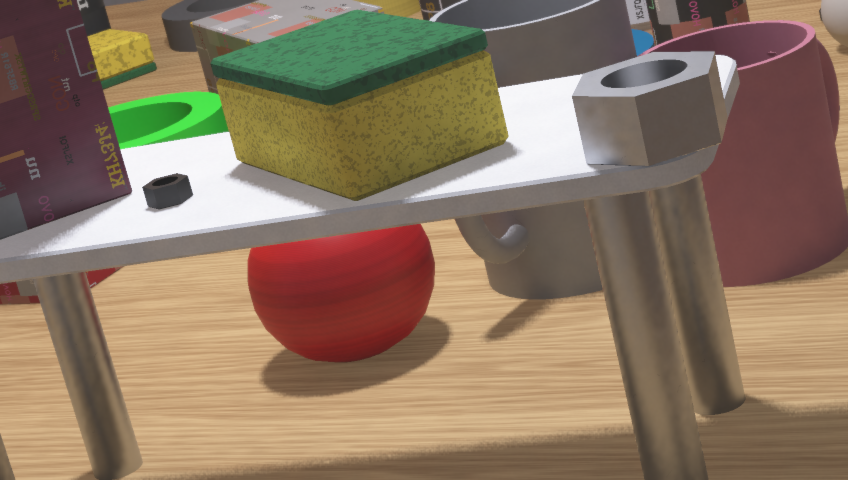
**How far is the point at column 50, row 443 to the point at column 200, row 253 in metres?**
About 0.223 m

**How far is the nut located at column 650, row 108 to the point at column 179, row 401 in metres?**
About 0.316 m

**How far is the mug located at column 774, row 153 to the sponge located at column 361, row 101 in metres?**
About 0.235 m

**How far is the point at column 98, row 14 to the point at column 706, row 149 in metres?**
About 0.979 m

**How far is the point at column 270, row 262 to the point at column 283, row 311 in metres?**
About 0.019 m

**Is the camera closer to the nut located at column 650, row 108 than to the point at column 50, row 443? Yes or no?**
Yes

